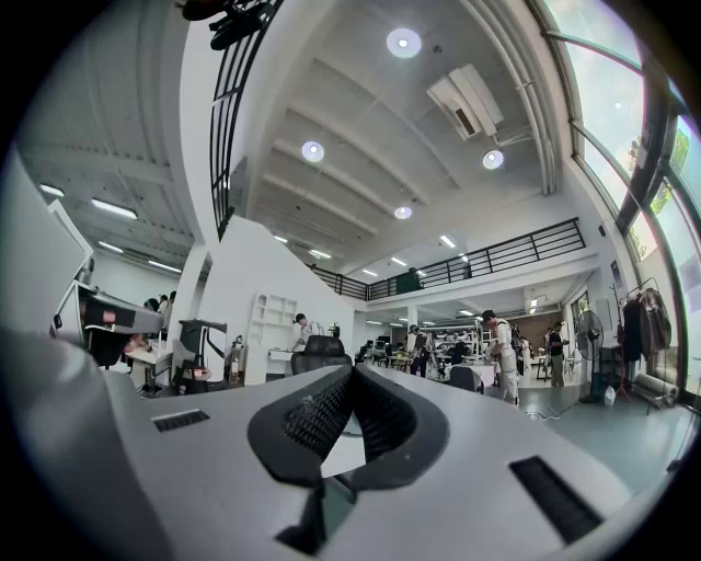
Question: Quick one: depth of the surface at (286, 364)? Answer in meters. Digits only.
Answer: 3.9

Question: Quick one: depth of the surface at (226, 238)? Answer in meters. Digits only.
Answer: 3.6

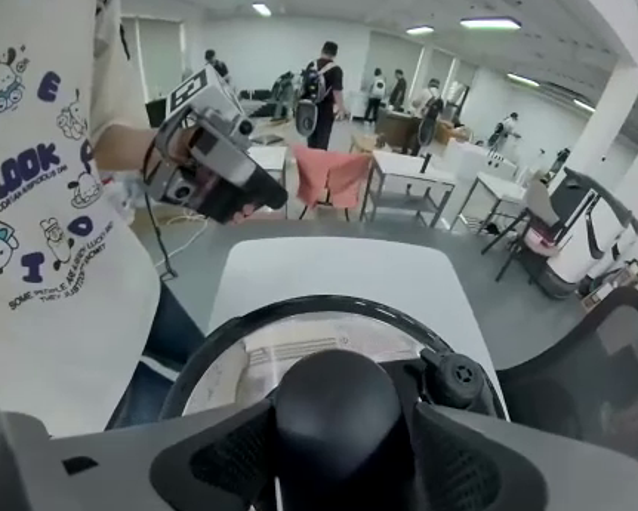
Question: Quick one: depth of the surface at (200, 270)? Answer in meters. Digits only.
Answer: 1.7

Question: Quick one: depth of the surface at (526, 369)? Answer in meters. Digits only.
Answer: 0.4

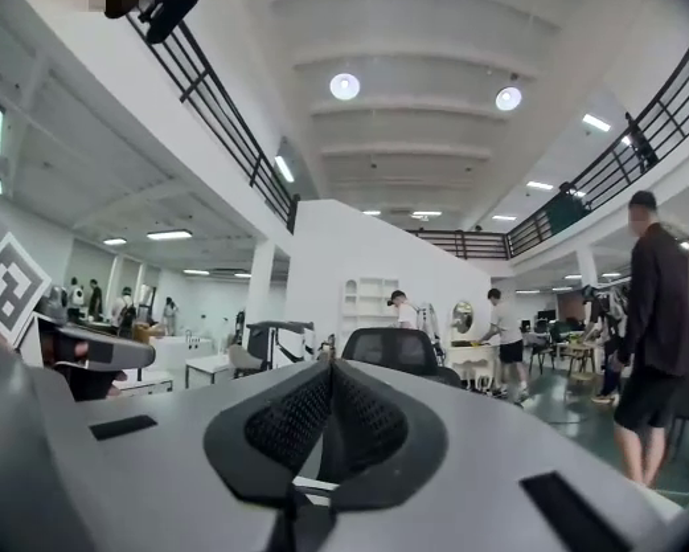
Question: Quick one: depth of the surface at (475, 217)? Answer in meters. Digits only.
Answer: 7.2

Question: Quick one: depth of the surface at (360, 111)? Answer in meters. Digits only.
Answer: 4.6

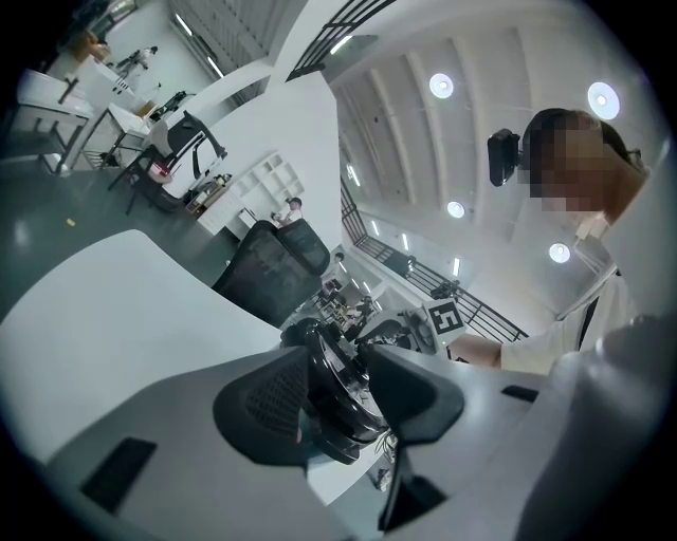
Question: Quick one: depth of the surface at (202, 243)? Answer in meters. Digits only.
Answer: 2.1

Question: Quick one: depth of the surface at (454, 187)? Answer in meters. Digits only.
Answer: 4.8

